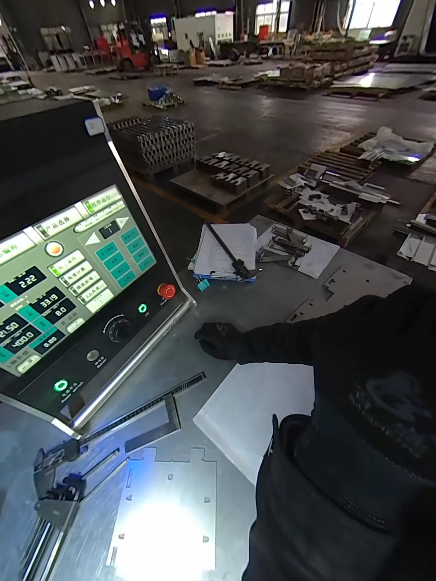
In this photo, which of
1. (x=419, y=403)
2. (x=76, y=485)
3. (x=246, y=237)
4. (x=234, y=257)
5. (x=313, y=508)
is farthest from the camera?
(x=246, y=237)

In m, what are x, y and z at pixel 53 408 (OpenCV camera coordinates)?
(-0.340, 0.245, 0.444)

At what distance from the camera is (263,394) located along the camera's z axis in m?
0.54

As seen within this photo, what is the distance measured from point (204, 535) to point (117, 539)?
15.9cm

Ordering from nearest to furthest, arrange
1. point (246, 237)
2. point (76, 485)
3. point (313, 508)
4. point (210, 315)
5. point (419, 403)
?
point (419, 403), point (313, 508), point (76, 485), point (210, 315), point (246, 237)

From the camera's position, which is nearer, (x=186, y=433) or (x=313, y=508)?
(x=313, y=508)

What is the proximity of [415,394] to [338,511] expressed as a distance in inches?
4.09

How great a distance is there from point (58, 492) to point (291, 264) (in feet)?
2.87

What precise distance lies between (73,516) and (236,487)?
0.33 metres

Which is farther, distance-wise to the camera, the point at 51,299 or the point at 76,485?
the point at 76,485

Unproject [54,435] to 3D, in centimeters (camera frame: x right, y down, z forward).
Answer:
(-39.5, 35.1, 51.7)

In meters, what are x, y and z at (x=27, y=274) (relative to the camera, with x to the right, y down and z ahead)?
(-0.316, -0.027, 0.355)

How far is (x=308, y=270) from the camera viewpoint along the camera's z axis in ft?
2.59

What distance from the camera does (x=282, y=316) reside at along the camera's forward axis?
0.67 metres

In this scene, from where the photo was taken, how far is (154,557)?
379 mm

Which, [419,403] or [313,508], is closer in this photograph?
[419,403]

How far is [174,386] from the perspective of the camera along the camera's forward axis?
1.839 ft

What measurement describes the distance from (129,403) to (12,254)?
410 mm

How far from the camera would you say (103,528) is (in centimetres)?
40.6

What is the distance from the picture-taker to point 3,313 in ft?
1.12

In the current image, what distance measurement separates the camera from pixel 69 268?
401mm

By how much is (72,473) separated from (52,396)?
178 millimetres

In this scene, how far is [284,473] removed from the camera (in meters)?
0.17
